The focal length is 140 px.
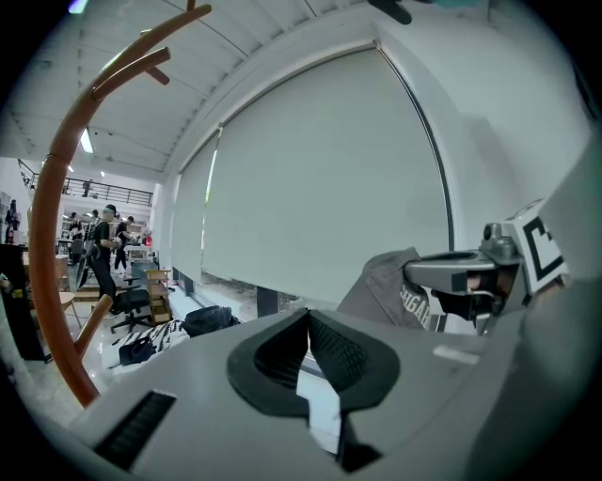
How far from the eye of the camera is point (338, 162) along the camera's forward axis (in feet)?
1.879

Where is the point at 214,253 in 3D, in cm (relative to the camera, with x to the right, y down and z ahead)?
(-73.0, 12.3, 106.9)

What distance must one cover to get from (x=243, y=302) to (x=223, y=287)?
0.474 metres

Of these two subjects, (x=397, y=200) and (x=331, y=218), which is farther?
(x=331, y=218)

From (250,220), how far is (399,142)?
2.815 feet

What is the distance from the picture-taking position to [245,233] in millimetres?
856

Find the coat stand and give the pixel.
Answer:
(47, 236)

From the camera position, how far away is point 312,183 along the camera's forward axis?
0.631 m

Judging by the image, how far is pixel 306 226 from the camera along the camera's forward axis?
0.636m

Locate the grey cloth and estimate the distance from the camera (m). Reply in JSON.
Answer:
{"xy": [390, 287], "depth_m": 0.155}

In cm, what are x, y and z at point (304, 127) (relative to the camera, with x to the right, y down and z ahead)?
(0.9, -63.1, 68.2)

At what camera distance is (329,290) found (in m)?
0.558

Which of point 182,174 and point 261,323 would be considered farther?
point 182,174

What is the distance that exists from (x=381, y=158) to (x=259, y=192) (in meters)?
0.671

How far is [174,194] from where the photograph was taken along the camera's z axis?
2.104 meters

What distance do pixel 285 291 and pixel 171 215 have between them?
9.351 ft

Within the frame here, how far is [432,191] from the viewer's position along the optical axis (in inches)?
15.03

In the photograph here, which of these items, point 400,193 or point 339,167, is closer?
point 400,193

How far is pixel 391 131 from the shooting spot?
451 millimetres
